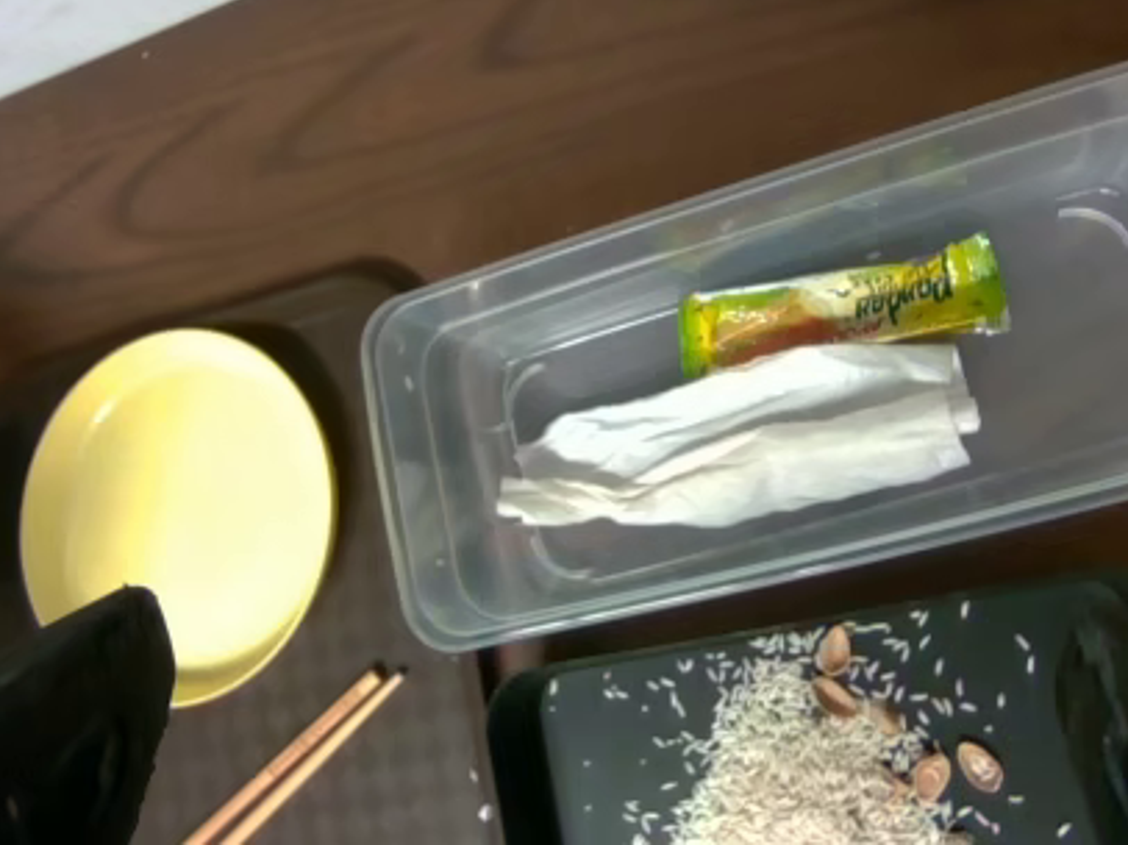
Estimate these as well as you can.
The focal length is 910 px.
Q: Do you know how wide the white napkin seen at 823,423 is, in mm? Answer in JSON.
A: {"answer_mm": 62}
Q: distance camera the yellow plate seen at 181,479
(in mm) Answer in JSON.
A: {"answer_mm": 472}
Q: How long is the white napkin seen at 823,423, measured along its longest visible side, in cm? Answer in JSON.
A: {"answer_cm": 19.4}
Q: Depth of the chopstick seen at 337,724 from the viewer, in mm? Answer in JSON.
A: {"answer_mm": 425}
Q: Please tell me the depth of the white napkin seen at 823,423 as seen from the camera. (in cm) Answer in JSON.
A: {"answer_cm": 35.9}
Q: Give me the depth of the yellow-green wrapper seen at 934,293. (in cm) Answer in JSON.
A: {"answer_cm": 36.4}
